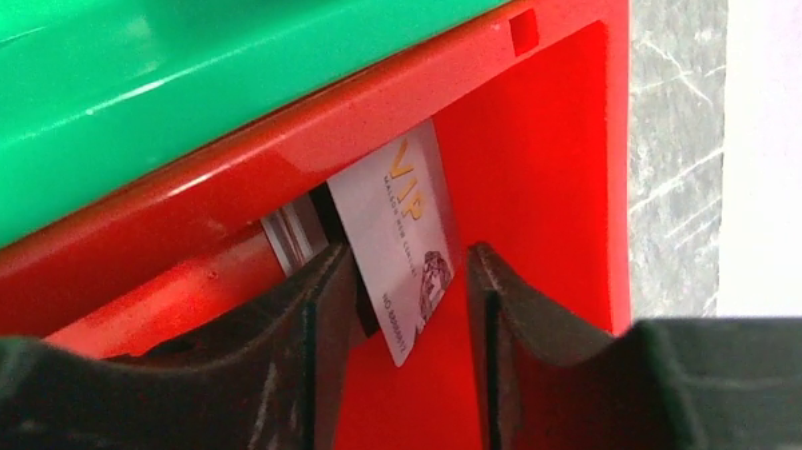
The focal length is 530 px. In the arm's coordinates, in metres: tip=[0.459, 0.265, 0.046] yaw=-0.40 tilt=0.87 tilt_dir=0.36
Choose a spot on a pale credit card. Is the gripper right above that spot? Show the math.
Pale credit card: pixel (392, 203)
Where the gripper would land: (387, 228)
Gap right in the picture ≈ 0.002 m
Gap up in the picture ≈ 0.007 m
Picture right, in the arm's axes = (cos(yaw), sin(yaw)) = (cos(-0.40), sin(-0.40)) = (0.921, -0.389)
Picture up, in the arm's axes = (-sin(yaw), cos(yaw)) = (0.389, 0.921)
Move = gap right * picture right + gap up * picture up = 0.002 * (0.921, -0.389) + 0.007 * (0.389, 0.921) = (0.005, 0.006) m
New position = tip + move = (0.459, 0.265) + (0.005, 0.006) = (0.464, 0.271) m
Distance to move = sqrt(0.005^2 + 0.006^2) = 0.008 m
Lined up (within 0.02 m)? 0.008 < 0.02, so yes
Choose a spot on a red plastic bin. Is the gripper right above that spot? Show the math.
Red plastic bin: pixel (520, 88)
Where the gripper would land: (387, 228)
Gap right in the picture ≈ 0.019 m
Gap up in the picture ≈ 0.044 m
Picture right, in the arm's axes = (cos(yaw), sin(yaw)) = (cos(-0.40), sin(-0.40)) = (0.921, -0.389)
Picture up, in the arm's axes = (-sin(yaw), cos(yaw)) = (0.389, 0.921)
Move = gap right * picture right + gap up * picture up = 0.019 * (0.921, -0.389) + 0.044 * (0.389, 0.921) = (0.035, 0.033) m
New position = tip + move = (0.459, 0.265) + (0.035, 0.033) = (0.494, 0.298) m
Distance to move = sqrt(0.035^2 + 0.033^2) = 0.048 m
Lined up (within 0.02 m)? 0.048 >= 0.02, so no
